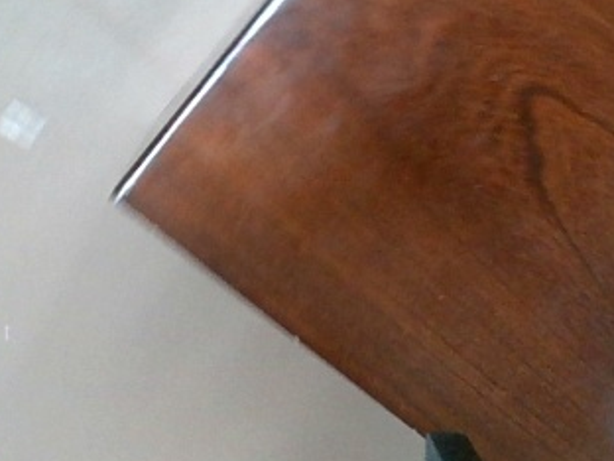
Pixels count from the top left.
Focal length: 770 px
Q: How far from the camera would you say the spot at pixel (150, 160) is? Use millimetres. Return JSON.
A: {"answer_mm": 342}
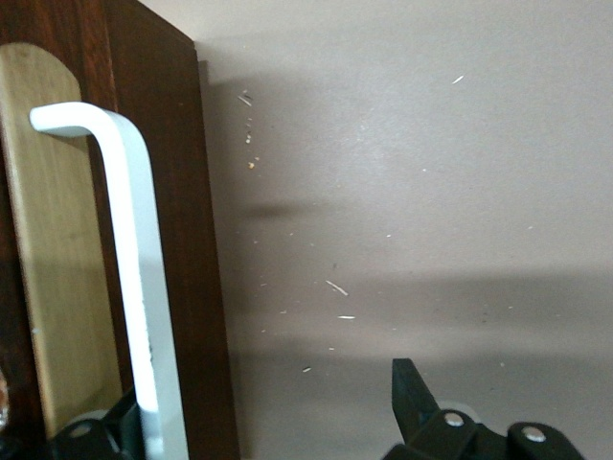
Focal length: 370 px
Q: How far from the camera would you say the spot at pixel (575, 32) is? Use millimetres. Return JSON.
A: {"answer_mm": 199}
